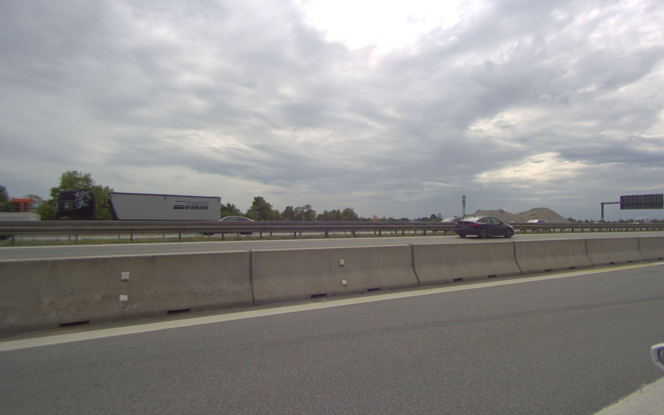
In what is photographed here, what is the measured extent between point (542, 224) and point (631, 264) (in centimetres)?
2357

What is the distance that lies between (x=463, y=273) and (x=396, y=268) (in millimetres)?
1832

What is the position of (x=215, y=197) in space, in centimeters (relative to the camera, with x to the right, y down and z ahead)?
(-1183, -100, 3501)

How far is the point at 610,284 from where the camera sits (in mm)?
7444

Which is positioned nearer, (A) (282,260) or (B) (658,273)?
(A) (282,260)

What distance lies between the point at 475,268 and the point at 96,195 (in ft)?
105

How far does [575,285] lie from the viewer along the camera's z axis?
7.26m

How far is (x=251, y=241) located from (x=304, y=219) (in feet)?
24.9

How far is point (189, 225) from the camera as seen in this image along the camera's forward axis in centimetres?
1651

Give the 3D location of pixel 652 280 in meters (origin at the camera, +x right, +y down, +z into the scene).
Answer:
(7.39, 1.62, 7.85)

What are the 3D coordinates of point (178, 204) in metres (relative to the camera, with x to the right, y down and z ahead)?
(-14.74, -0.33, 33.07)

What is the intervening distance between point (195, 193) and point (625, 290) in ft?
110

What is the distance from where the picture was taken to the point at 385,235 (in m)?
20.1

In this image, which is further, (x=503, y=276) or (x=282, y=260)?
(x=503, y=276)

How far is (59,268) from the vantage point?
446cm

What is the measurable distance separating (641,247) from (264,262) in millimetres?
14263

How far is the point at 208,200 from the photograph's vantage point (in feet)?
114

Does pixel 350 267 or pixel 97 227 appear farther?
pixel 97 227

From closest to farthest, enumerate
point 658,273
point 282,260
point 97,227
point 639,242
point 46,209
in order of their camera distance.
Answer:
point 282,260, point 658,273, point 639,242, point 97,227, point 46,209

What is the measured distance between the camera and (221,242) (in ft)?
48.6

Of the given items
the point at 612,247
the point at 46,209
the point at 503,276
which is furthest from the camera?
the point at 46,209

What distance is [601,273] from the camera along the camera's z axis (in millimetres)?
8748

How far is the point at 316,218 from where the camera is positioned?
74.8 feet
